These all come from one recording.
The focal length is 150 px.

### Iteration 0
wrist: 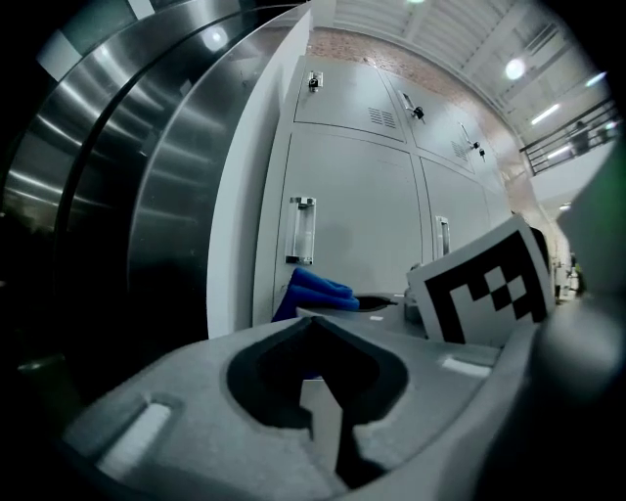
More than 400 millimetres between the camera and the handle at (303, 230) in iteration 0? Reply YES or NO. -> NO

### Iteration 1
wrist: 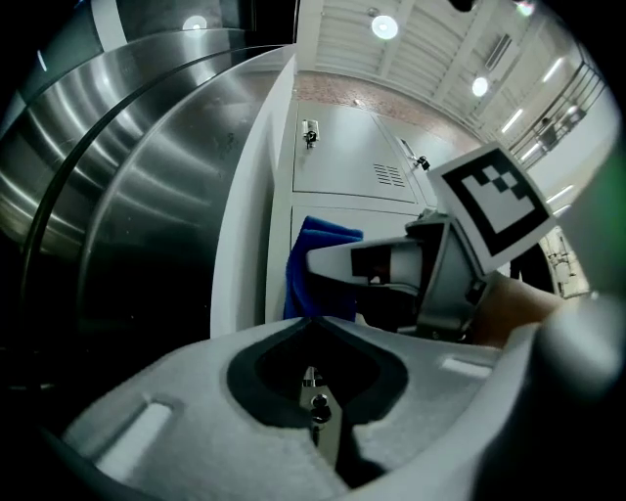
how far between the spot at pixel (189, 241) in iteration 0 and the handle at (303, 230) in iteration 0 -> 156 millimetres
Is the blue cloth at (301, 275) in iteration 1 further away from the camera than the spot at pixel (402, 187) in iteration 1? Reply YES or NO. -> NO
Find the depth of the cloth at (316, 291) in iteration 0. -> 140 millimetres
